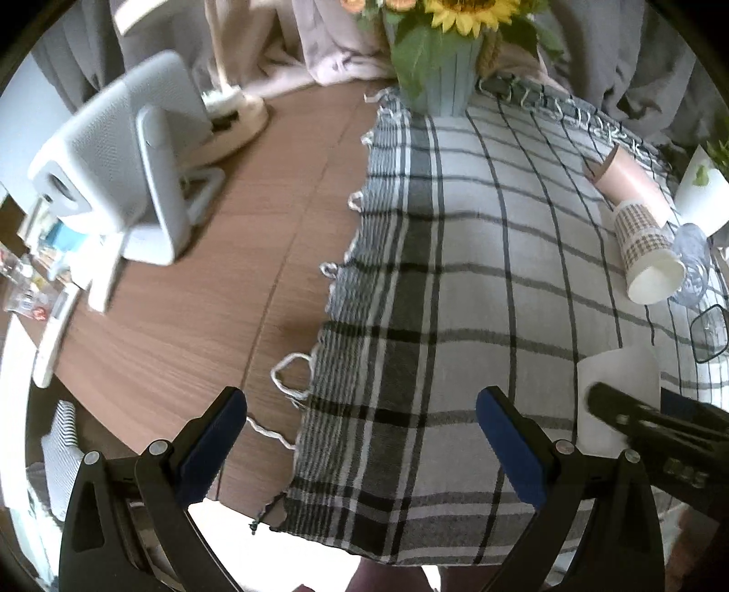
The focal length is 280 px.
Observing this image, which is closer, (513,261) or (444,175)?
(513,261)

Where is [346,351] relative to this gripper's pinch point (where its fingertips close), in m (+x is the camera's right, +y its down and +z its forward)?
(-0.009, -0.007, 0.049)

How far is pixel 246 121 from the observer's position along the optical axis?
0.286m

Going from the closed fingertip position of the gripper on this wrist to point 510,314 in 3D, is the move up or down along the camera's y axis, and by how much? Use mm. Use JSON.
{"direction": "up", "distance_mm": 31}

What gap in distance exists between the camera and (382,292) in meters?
0.194

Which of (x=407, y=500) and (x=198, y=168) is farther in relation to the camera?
(x=198, y=168)

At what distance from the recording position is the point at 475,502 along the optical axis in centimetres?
13.2

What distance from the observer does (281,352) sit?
0.613ft

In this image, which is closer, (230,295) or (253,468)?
(253,468)

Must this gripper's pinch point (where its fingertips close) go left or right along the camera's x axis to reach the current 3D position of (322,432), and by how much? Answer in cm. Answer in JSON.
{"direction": "left", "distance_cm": 2.3}

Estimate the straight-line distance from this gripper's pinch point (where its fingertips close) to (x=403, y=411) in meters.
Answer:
0.048

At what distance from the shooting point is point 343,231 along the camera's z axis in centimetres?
22.5

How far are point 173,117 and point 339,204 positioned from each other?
0.177 m

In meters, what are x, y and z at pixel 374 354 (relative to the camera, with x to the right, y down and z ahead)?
(0.009, 0.029, 0.177)

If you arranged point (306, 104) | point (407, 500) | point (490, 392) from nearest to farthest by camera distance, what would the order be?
point (490, 392), point (407, 500), point (306, 104)

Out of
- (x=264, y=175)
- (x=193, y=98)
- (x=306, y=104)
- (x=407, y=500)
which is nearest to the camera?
(x=407, y=500)

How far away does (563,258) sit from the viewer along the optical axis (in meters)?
0.196

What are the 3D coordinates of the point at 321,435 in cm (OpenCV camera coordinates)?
(-2.5, 7.8, 16.0)

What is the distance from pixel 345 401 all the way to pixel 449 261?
125mm

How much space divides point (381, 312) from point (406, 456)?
95 mm

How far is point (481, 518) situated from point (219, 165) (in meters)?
0.437

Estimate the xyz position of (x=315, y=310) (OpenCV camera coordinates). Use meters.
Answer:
(-0.033, 0.001, 0.198)

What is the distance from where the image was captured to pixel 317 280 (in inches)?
8.19

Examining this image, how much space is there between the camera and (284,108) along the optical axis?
0.348 metres

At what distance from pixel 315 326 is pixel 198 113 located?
23.2 centimetres

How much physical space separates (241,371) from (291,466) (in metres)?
0.075

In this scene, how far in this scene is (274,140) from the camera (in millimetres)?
303
